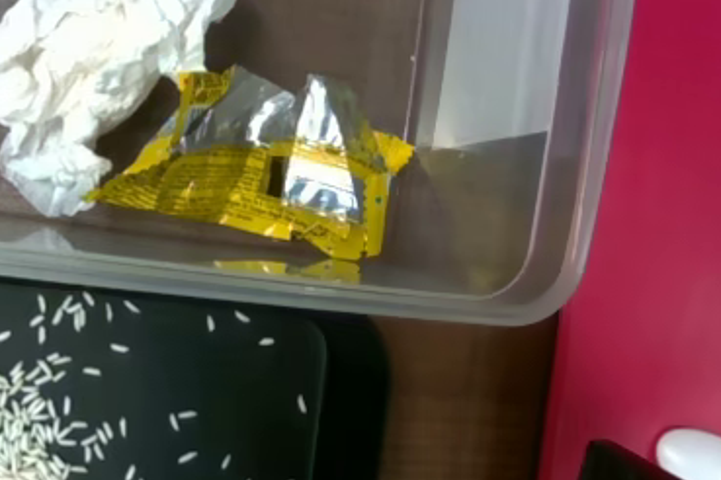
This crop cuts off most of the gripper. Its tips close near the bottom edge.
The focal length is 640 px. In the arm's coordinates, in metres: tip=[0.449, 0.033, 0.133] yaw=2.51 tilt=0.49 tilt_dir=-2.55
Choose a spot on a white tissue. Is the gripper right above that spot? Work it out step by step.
White tissue: pixel (59, 69)
Spot straight below the gripper: (204, 342)
Error right in the picture: about -0.047 m
Error up in the picture: about 0.088 m
Picture right, in the arm's axes = (cos(yaw), sin(yaw)) = (cos(2.51), sin(2.51)) = (-0.807, 0.590)
Picture up, in the arm's axes = (-sin(yaw), cos(yaw)) = (-0.590, -0.807)
Move = error right * picture right + error up * picture up = -0.047 * (-0.807, 0.590) + 0.088 * (-0.590, -0.807) = (-0.014, -0.099) m
Goal = tip + move = (0.449, 0.033) + (-0.014, -0.099) = (0.435, -0.066) m
Distance to move = sqrt((-0.014)^2 + (-0.099)^2) = 0.100 m
Lined up (within 0.02 m)? 0.100 >= 0.02, so no
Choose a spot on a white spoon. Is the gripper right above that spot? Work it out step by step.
White spoon: pixel (700, 457)
Spot straight below the gripper: (204, 342)
Error right in the picture: about 0.212 m
Error up in the picture: about -0.054 m
Picture right, in the arm's axes = (cos(yaw), sin(yaw)) = (cos(2.51), sin(2.51)) = (-0.807, 0.590)
Picture up, in the arm's axes = (-sin(yaw), cos(yaw)) = (-0.590, -0.807)
Move = error right * picture right + error up * picture up = 0.212 * (-0.807, 0.590) + (-0.054) * (-0.590, -0.807) = (-0.139, 0.169) m
Goal = tip + move = (0.449, 0.033) + (-0.139, 0.169) = (0.310, 0.202) m
Distance to move = sqrt((-0.139)^2 + 0.169^2) = 0.219 m
Lined up (within 0.02 m)? 0.219 >= 0.02, so no
